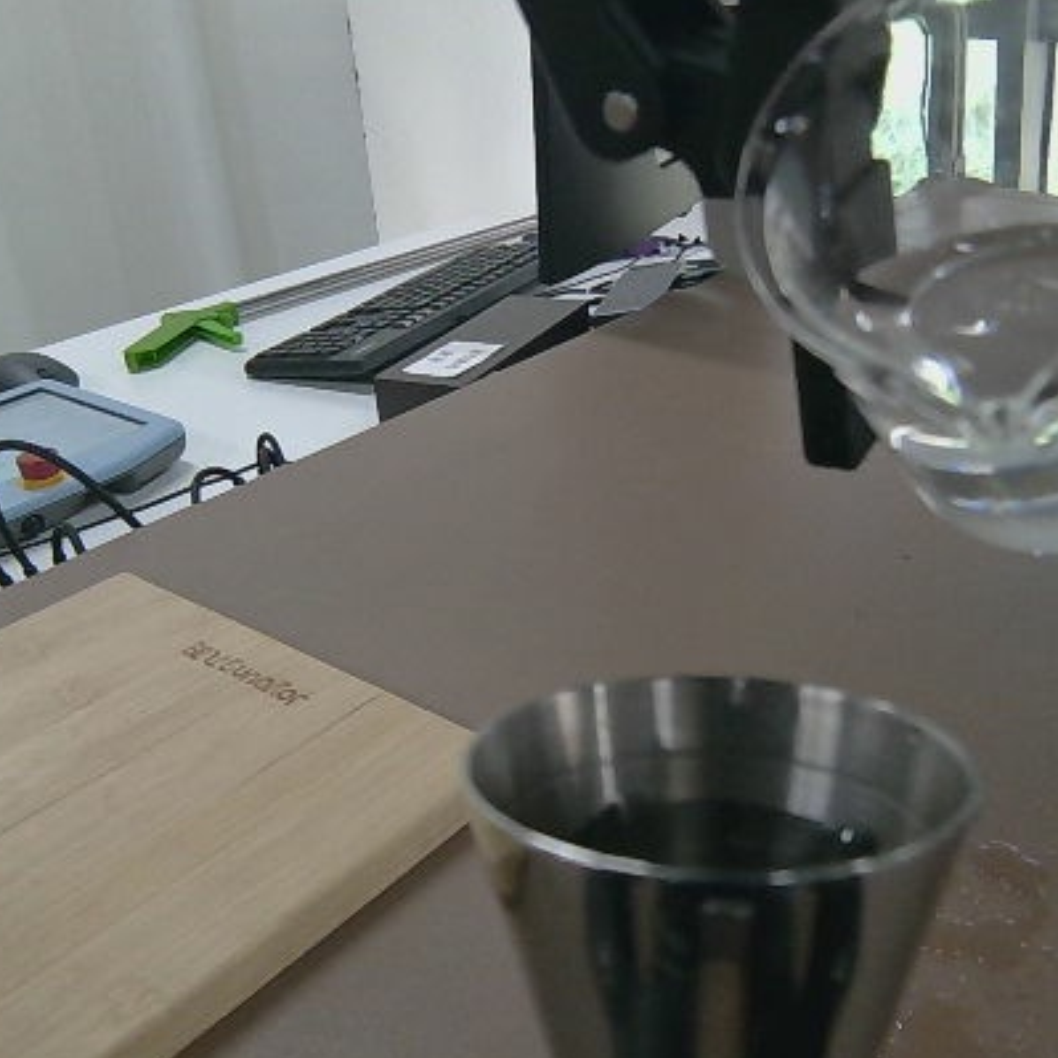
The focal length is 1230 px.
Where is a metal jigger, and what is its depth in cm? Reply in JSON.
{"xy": [711, 879], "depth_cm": 10.1}
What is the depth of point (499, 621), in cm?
53.6
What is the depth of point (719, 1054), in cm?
10.7
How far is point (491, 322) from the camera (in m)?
1.083
